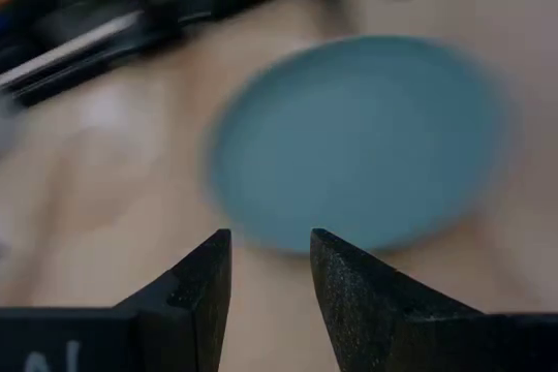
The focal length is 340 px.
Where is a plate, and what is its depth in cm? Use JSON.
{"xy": [358, 134], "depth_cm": 23.4}
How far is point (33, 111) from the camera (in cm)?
48.2
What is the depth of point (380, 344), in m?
0.064
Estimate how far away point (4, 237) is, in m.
0.313
